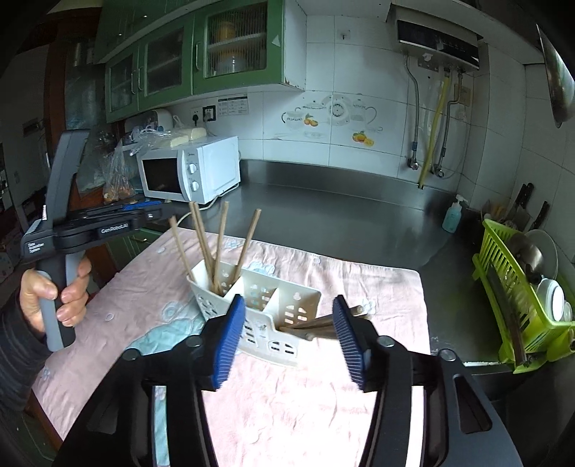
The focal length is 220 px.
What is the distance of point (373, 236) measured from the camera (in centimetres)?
70.4

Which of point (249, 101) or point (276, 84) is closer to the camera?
point (276, 84)

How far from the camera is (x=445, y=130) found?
675 millimetres

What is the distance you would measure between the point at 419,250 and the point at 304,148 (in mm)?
677

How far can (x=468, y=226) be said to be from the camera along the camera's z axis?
70.3 centimetres

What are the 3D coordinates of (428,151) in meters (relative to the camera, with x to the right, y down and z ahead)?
(0.623, -0.409, 0.764)

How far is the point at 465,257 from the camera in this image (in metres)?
0.607

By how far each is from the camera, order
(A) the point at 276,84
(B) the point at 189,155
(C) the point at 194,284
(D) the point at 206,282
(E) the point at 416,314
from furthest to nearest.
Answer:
(B) the point at 189,155
(A) the point at 276,84
(E) the point at 416,314
(D) the point at 206,282
(C) the point at 194,284

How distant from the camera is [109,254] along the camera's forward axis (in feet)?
3.607

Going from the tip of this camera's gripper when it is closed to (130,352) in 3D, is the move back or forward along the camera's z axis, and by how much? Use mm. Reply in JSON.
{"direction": "back", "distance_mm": 64}

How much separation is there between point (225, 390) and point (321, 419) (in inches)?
6.21

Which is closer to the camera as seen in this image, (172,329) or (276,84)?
(172,329)

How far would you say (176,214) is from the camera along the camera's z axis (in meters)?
0.821

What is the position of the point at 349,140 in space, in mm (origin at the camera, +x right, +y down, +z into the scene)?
(280, -465, 890)

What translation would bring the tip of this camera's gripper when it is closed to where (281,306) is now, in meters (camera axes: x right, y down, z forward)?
(-0.008, 0.057, 0.197)

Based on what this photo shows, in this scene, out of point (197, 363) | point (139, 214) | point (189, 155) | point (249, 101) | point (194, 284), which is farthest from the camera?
point (249, 101)

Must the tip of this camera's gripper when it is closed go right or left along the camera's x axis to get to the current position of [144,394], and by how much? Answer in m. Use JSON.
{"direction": "left", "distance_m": 0.053}

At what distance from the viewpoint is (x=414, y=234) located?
727 millimetres

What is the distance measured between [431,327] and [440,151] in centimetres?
77.7

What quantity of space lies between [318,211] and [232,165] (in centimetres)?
47.0

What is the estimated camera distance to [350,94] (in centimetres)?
76.5

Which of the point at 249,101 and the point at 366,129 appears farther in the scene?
the point at 249,101

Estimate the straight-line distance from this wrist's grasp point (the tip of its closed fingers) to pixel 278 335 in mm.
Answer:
176

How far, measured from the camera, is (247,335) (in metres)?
0.312

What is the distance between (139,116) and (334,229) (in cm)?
123.4

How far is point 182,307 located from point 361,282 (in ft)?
1.355

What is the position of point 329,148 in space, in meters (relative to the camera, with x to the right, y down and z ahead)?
(0.197, -0.441, 0.936)
